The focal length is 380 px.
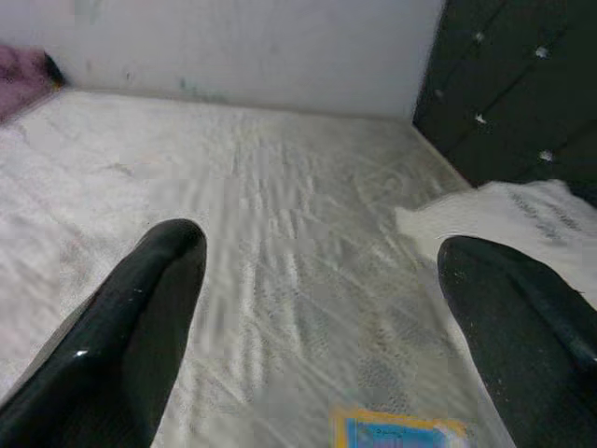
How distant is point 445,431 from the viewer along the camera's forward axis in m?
0.459

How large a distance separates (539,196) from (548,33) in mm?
401

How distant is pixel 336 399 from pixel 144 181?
62.9cm

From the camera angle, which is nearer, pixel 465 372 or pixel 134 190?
pixel 465 372

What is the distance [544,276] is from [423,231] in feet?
2.085

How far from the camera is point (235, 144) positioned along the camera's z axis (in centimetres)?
107.6

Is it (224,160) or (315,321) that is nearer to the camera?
(315,321)

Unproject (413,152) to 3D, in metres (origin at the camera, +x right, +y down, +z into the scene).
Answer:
(0.352, -0.220, 1.185)

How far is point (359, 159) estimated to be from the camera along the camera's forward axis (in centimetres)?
110.0

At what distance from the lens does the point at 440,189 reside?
0.999 m

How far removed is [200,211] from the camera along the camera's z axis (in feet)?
2.546

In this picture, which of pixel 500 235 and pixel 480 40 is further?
pixel 480 40

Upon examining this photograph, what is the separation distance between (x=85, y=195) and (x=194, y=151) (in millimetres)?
310

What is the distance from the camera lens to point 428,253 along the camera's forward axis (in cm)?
63.3

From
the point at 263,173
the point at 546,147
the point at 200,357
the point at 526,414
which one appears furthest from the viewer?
the point at 263,173

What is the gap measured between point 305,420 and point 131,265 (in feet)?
1.433

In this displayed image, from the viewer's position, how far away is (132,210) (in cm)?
75.2

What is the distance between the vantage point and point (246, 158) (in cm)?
100.9

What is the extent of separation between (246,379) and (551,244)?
0.452 metres

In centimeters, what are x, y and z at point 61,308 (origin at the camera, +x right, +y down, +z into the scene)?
(-33.8, 12.1, 53.5)

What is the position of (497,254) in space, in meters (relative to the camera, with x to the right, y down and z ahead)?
(0.042, 0.007, 0.082)

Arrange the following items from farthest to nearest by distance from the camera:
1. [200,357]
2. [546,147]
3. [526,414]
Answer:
1. [546,147]
2. [200,357]
3. [526,414]

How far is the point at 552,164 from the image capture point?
75.9 cm
